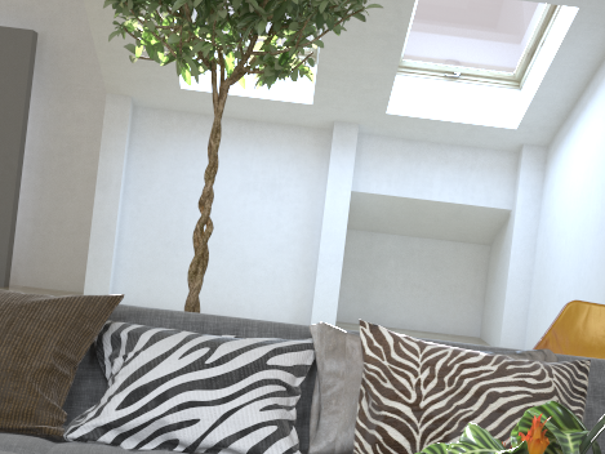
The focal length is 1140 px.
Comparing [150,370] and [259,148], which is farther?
[259,148]

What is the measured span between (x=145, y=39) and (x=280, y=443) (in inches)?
50.2

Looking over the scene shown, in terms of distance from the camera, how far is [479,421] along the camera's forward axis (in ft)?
8.19

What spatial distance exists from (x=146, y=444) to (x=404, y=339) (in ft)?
2.07

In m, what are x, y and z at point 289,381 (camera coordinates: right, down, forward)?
(-0.03, 0.37, 2.74)

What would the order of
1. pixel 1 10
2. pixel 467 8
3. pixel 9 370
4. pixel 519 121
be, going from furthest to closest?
pixel 1 10, pixel 519 121, pixel 467 8, pixel 9 370

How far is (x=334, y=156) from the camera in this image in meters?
9.31

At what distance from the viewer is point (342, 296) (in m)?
10.3

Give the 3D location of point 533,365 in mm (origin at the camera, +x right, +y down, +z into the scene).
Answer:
(534, 320, 2626)

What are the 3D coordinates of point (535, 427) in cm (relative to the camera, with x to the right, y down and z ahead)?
(27, 23, 130)

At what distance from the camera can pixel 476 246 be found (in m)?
10.3

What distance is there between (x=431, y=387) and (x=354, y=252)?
7.80 metres

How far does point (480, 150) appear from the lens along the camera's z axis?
9.49 metres

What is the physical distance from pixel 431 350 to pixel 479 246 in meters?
7.84

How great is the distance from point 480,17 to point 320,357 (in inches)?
234

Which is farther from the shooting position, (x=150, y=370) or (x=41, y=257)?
(x=41, y=257)

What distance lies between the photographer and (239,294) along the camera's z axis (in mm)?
9500

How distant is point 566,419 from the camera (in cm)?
140

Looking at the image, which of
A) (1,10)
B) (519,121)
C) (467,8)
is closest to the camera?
(467,8)

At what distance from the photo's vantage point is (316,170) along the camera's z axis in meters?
9.49

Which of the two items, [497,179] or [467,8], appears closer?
[467,8]

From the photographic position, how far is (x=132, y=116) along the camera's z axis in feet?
31.1

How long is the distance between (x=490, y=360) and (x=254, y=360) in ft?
1.81
